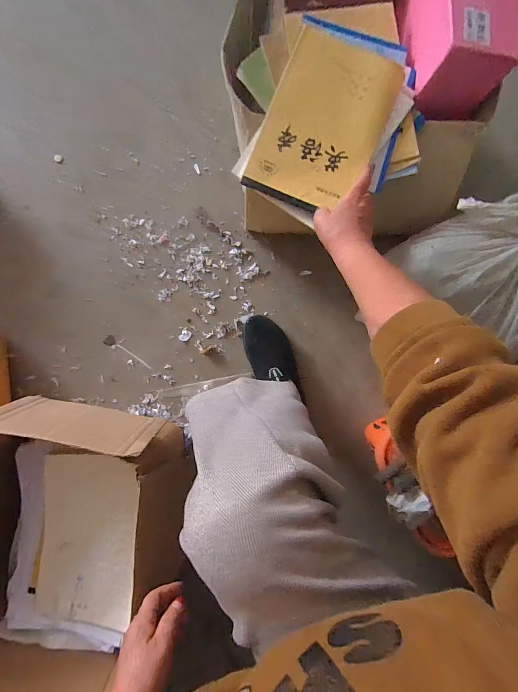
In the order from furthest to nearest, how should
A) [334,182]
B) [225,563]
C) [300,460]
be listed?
[334,182], [300,460], [225,563]

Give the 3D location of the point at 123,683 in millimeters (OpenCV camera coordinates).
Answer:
(-141, 349, 335)

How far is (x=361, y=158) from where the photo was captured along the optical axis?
500mm

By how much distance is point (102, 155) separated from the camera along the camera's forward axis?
730 millimetres

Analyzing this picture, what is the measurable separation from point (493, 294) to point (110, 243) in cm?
74.3

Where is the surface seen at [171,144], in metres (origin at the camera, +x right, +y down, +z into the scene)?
(-0.200, -0.460, 0.737)

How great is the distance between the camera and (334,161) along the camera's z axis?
503 mm

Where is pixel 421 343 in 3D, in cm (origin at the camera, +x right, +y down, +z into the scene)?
(14.1, -0.2, 28.0)

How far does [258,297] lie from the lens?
2.362 ft

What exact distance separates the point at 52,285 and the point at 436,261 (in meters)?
0.757

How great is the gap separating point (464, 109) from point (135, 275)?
0.658 meters

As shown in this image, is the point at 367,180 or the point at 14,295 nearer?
the point at 367,180

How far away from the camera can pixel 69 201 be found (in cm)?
71.8

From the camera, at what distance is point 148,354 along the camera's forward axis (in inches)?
27.86

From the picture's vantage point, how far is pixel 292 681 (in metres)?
0.194

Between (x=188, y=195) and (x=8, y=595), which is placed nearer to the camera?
(x=8, y=595)

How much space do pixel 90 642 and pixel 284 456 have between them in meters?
0.505

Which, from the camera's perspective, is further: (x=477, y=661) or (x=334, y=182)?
(x=334, y=182)

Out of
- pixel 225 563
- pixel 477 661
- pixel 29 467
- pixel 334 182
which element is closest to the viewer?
pixel 477 661

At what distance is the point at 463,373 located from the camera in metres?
0.245

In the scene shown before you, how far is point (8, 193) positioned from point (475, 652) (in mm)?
991

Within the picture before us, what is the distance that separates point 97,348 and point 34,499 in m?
0.299

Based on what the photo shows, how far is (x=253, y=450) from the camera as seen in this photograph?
307 millimetres
